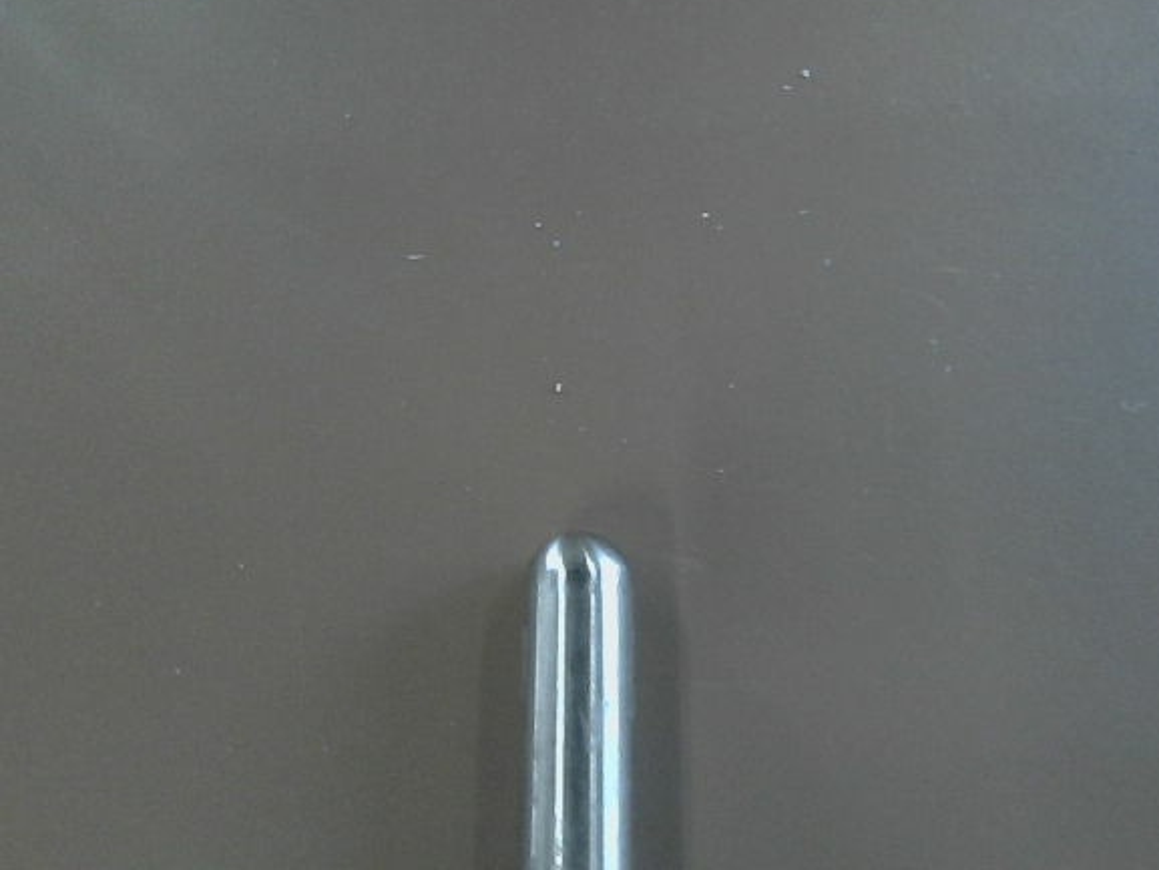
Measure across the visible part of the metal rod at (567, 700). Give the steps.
Actual size ≈ 2.2 cm
Edge pixels: (528, 700), (630, 702)
Size in the image = sqrt((630 - 528)^2 + (702 - 700)^2) = 102 px
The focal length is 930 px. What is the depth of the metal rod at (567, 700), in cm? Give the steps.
Distance = focal length * actual size / size in the image = 930 * 2.2 / 102 = 20.1 cm
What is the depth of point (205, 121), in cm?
24.0
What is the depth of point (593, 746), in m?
0.199
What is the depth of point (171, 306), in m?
0.231
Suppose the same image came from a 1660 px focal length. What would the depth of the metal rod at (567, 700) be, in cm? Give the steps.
Distance = focal length * actual size / size in the image = 1660 * 2.2 / 102 = 35.8 cm
